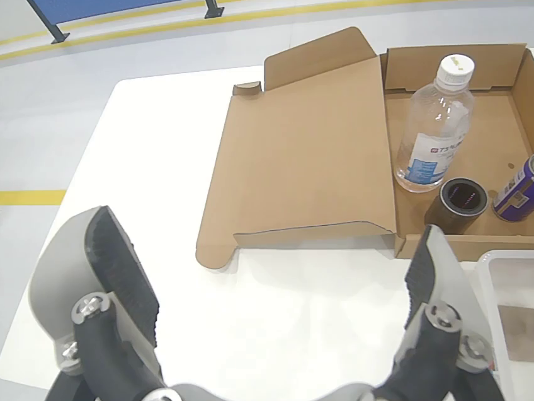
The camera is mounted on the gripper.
Hey, how wide's the white cap at (456, 69)? Round it. Answer: 3 centimeters
Guess how far the white cap at (456, 69) is from the lens. Round it. Answer: 27 centimeters
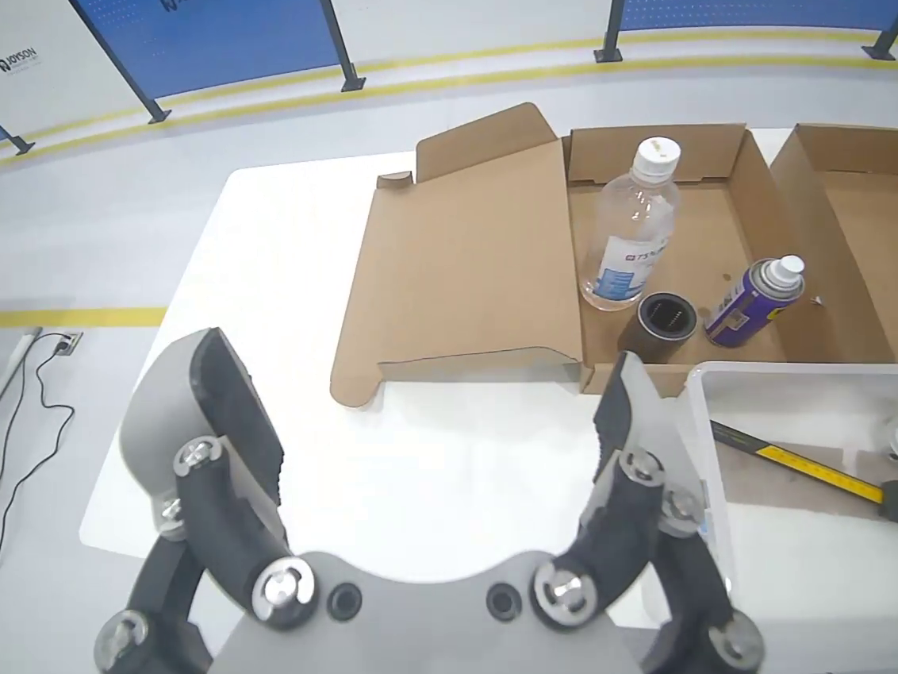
Hey, how wide's the spray can at (775, 283)? Round it. Answer: 4 centimeters
Guess how far the cardboard box at (475, 245) is from the lens. Round it. Answer: 45 centimeters
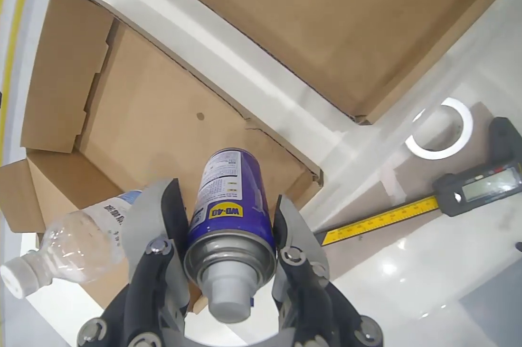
Guess how far the cardboard box at (117, 116) is from the lens. Round it. Answer: 30 centimeters
